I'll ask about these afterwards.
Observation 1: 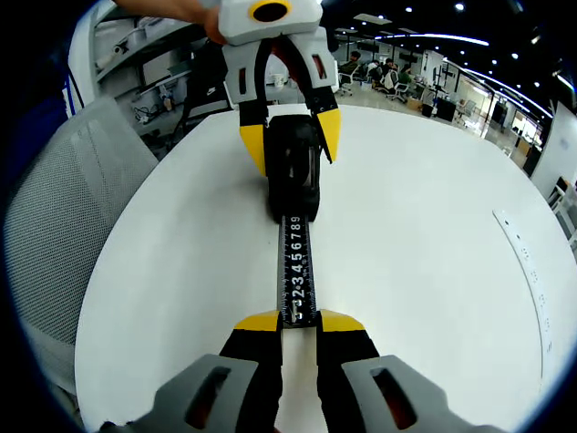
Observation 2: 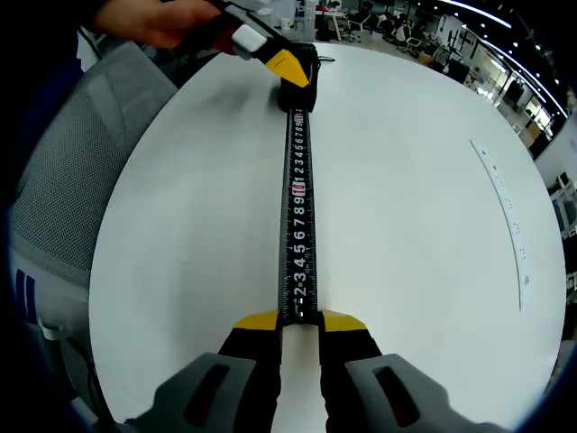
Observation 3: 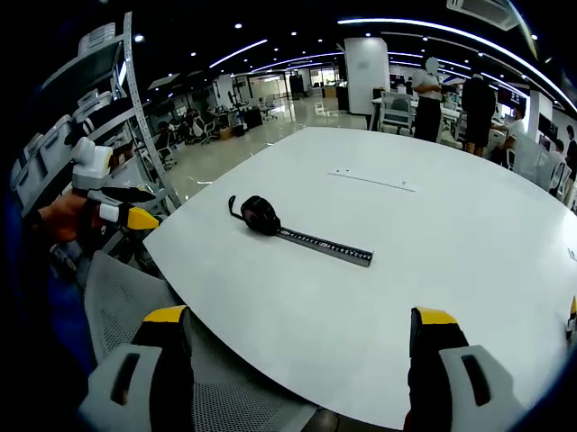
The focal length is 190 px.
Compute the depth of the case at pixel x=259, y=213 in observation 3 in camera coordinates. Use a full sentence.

The estimated depth of the case at pixel x=259, y=213 in observation 3 from the camera is 41.8 cm.

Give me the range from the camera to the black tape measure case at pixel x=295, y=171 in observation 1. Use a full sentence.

The black tape measure case at pixel x=295, y=171 in observation 1 appears at a camera distance of 15.0 cm.

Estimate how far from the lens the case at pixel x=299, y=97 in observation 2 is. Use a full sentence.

In camera coordinates, the case at pixel x=299, y=97 in observation 2 has a depth of 19.3 cm.

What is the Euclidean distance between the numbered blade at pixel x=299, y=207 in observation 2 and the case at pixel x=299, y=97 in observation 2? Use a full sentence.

Between the numbered blade at pixel x=299, y=207 in observation 2 and the case at pixel x=299, y=97 in observation 2, the distance is 14.4 cm.

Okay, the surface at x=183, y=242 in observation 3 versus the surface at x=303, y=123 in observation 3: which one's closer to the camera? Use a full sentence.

Between the surface at x=183, y=242 in observation 3 and the surface at x=303, y=123 in observation 3, the one that comes first in depth is the surface at x=183, y=242 in observation 3.

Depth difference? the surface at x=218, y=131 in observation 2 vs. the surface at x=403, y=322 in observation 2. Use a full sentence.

The depth gap between the surface at x=403, y=322 in observation 2 and the farther surface at x=218, y=131 in observation 2 is 8.5 cm.

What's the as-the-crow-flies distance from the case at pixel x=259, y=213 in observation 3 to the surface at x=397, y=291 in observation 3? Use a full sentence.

The case at pixel x=259, y=213 in observation 3 and the surface at x=397, y=291 in observation 3 sit about 32.4 cm from each other.

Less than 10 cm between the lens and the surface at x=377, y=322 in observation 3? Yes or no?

no

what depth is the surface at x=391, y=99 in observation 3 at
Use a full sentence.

The photo places the surface at x=391, y=99 in observation 3 at a depth of 211.5 cm.

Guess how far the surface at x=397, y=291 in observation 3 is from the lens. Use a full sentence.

Seen from the camera, the surface at x=397, y=291 in observation 3 lies at a depth of 29.0 cm.

